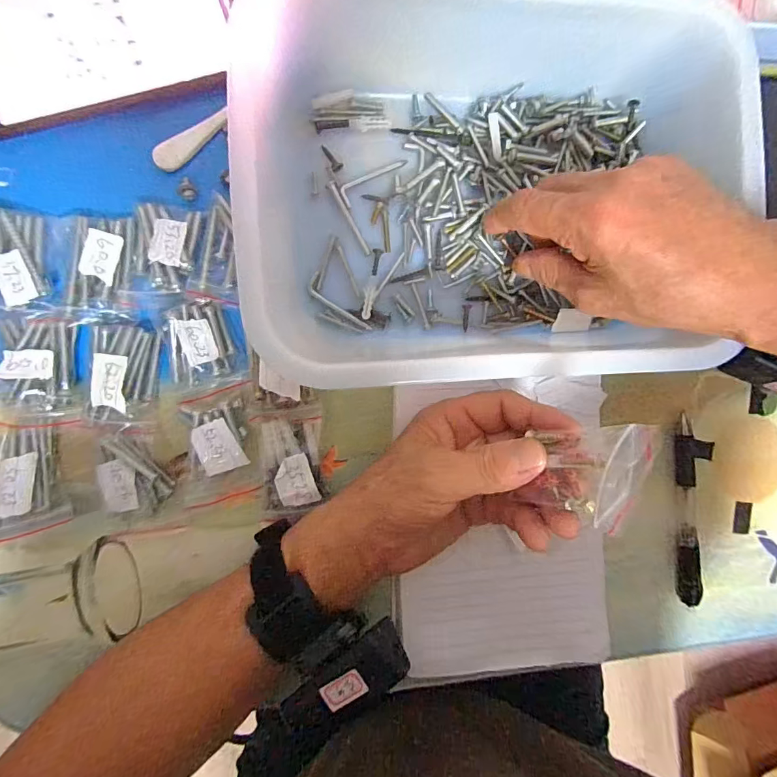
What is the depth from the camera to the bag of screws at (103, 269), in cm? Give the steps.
Opposite edges: (102, 218), (97, 320)
Physical size across the view ≈ 6.0 cm
Size in pixels = √((102 − 97)² + (320 − 218)²) = 102 px
Focal length ≈ 430 px
Distance = focal length × physical size / size in pixels = 430 × 6.0 / 102 = 25.3 cm
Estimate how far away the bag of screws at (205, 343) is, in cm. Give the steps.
Opposite edges: (194, 298), (194, 400)
Physical size across the view ≈ 6.1 cm
Size in pixels = 400 − 298 = 102 px
Distance = focal length × physical size / size in pixels = 430 × 6.1 / 102 = 25.7 cm
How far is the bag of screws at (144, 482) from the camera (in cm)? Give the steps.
Opposite edges: (128, 429), (128, 524)
Physical size across the view ≈ 5.6 cm
Size in pixels = 524 − 429 = 95 px
Distance = focal length × physical size / size in pixels = 430 × 5.6 / 95 = 25.3 cm
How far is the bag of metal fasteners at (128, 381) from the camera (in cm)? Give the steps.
Opposite edges: (128, 322), (121, 428)
Physical size across the view ≈ 6.2 cm
Size in pixels = √((128 − 121)² + (428 − 322)²) = 106 px
Distance = focal length × physical size / size in pixels = 430 × 6.2 / 106 = 25.2 cm
